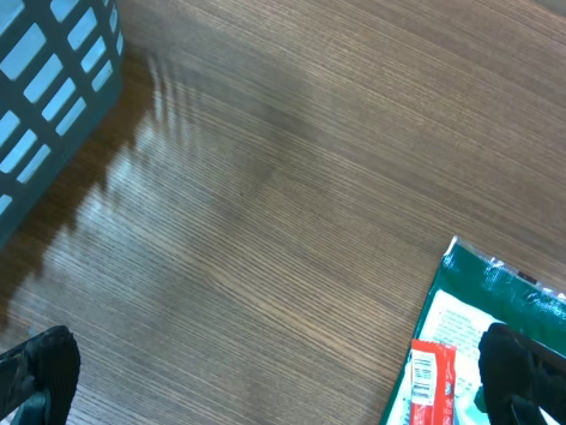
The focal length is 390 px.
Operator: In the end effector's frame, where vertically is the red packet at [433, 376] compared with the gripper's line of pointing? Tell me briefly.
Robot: Just 15.3 centimetres down.
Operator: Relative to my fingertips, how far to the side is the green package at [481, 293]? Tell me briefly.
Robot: Should be 15.1 centimetres right.
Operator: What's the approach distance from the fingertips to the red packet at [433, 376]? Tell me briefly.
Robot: Something like 12.3 centimetres.
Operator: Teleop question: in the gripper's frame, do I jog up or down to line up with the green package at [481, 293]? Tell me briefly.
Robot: Move down.
